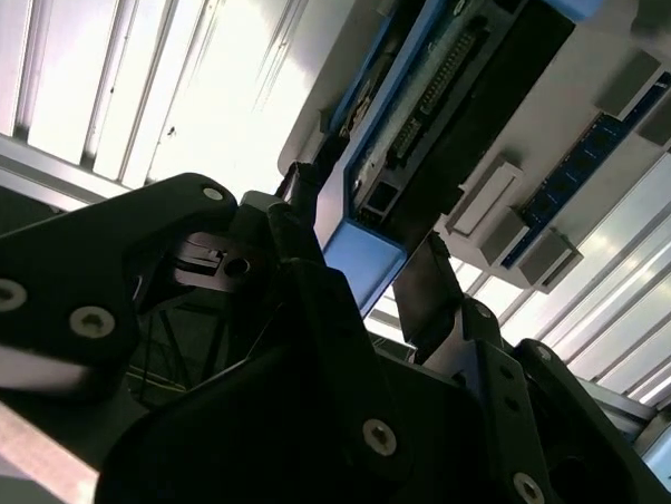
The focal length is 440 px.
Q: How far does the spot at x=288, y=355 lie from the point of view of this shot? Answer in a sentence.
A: The photo places the spot at x=288, y=355 at a depth of 8.1 cm.
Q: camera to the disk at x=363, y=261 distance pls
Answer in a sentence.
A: The estimated depth of the disk at x=363, y=261 from the camera is 12.4 cm.
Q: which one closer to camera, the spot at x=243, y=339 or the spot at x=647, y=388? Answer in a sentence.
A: Of the spot at x=243, y=339 and the spot at x=647, y=388, the lower depth value goes to the spot at x=243, y=339.
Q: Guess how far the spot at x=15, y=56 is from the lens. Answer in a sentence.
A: Along the camera's viewing axis, the spot at x=15, y=56 is 24.4 cm out.
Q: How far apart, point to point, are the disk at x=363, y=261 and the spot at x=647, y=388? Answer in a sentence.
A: distance from the disk at x=363, y=261 to the spot at x=647, y=388 is roughly 40.4 cm
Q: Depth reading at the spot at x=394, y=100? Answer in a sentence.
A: As far as I can tell, the spot at x=394, y=100 is 13.1 cm from the camera.
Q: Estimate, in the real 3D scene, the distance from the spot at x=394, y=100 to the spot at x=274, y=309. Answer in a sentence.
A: The Euclidean distance from the spot at x=394, y=100 to the spot at x=274, y=309 measures 7.4 cm.
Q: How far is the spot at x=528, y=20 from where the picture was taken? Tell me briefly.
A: The spot at x=528, y=20 sits 9.9 cm from the camera.
